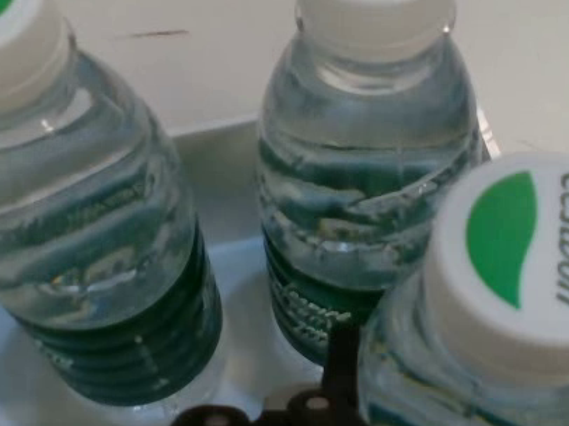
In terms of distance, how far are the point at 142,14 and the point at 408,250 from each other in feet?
0.83

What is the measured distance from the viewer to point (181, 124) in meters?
0.39

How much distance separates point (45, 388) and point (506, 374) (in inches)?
9.08

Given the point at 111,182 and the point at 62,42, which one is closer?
the point at 62,42

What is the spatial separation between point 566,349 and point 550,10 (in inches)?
12.57

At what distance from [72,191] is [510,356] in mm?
109

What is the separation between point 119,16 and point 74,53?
9.94 inches

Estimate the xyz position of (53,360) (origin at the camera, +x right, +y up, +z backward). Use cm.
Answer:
(-6.8, -4.4, -25.4)

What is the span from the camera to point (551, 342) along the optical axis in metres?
0.12

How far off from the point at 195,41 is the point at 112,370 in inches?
8.02

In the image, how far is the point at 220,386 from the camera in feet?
1.03

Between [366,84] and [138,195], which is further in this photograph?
[138,195]

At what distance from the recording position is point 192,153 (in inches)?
11.60

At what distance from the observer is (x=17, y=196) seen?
190 millimetres

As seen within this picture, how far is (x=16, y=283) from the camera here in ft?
0.69

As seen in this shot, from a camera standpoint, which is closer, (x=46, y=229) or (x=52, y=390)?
(x=46, y=229)

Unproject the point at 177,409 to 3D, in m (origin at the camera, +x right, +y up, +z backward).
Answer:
(-0.037, -0.068, -0.293)

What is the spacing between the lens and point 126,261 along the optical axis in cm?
21.5

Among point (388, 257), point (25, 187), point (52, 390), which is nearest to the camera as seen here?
point (25, 187)

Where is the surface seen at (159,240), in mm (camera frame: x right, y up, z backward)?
(-32, -7, -220)

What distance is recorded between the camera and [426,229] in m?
0.21

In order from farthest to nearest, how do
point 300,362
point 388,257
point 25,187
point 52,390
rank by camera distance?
1. point 52,390
2. point 300,362
3. point 388,257
4. point 25,187

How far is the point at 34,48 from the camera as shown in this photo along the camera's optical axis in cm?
16.3
